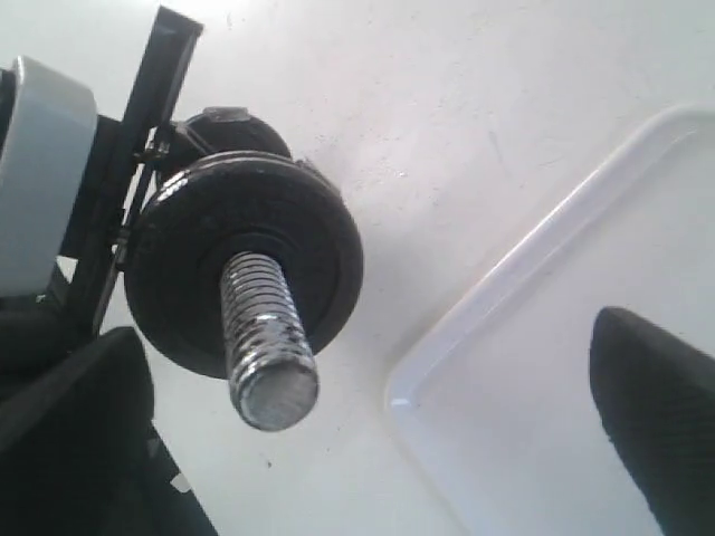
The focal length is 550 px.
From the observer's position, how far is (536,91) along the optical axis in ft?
1.182

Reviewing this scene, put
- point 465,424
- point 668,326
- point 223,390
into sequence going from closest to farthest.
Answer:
point 668,326, point 465,424, point 223,390

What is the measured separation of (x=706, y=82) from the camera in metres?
0.313

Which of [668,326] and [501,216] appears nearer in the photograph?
[668,326]

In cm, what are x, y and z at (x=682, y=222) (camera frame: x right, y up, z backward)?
(18.0, 1.0, -30.7)

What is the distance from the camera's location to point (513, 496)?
0.325 m

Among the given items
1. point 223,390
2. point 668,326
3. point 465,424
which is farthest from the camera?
point 223,390

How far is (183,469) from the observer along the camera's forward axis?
449 mm

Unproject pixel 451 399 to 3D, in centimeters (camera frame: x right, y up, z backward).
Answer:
(6.1, -10.1, -35.2)

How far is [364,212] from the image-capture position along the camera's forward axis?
0.408 m

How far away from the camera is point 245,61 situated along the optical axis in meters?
0.498

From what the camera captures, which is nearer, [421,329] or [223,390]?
[421,329]

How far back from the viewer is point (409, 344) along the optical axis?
373 millimetres

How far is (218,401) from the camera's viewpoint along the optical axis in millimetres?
444

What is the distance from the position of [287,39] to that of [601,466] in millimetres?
394

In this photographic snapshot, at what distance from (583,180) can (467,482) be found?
19.7cm

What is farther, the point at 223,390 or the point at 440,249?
the point at 223,390

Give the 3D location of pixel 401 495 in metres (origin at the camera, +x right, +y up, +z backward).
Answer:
(0.029, -0.164, -0.358)

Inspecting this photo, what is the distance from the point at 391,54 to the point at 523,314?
0.218 metres

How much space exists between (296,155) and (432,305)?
6.73 inches

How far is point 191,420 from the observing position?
0.454 m

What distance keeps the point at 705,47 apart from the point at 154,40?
11.68 inches

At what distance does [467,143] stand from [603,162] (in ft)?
0.288
